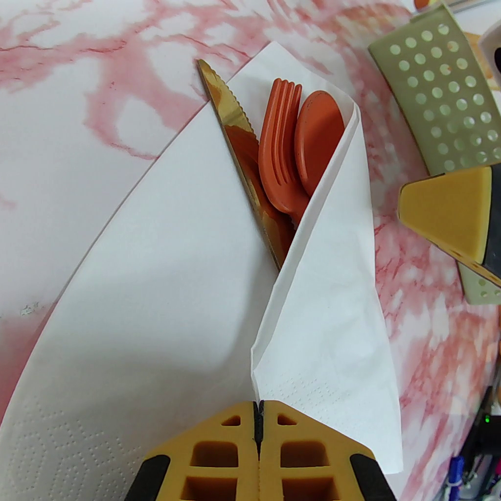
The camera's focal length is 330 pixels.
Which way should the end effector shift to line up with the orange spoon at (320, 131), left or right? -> My answer: right.
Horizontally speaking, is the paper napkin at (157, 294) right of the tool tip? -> No.
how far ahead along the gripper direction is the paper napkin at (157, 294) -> About 1.1 centimetres, forward only.
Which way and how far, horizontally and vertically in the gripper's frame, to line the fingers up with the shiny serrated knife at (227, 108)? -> You'd move 0.3 centimetres left and 7.8 centimetres up.
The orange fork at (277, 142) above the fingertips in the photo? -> Yes.
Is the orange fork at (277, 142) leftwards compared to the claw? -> No.
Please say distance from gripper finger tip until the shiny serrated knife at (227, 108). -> I'd put it at 9.7 centimetres.
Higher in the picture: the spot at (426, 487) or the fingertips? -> In the picture, the fingertips appear higher than the spot at (426, 487).
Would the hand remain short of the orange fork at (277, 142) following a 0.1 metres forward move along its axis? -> No.
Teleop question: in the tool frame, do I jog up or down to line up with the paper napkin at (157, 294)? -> Go up.
